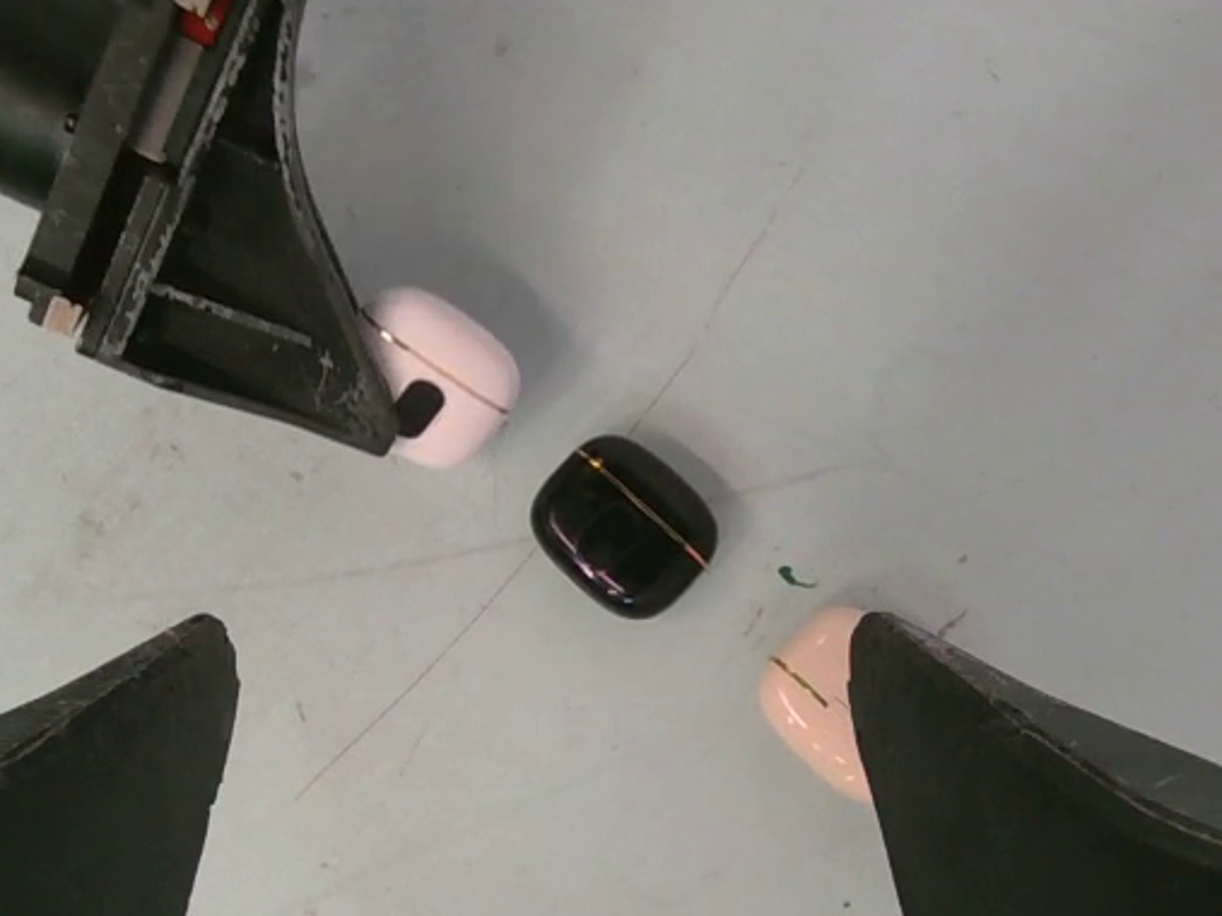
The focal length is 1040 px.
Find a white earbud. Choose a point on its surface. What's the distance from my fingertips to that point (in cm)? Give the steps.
Where the fingertips would meet: pixel (535, 635), depth ≈ 14.9 cm
White earbud: pixel (451, 370), depth ≈ 29.6 cm
Forward = object depth − fingertip depth = 29.6 − 14.9 = 14.7 cm
Right of the fingertips ≈ -2.5 cm
Down from the fingertips ≈ -5.8 cm
Straight-line distance = √(forward² + right² + down²) = √(14.7² + (-2.5)² + (-5.8)²) = 16.0 cm
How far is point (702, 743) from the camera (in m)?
0.317
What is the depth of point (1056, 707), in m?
0.105
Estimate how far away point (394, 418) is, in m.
0.296
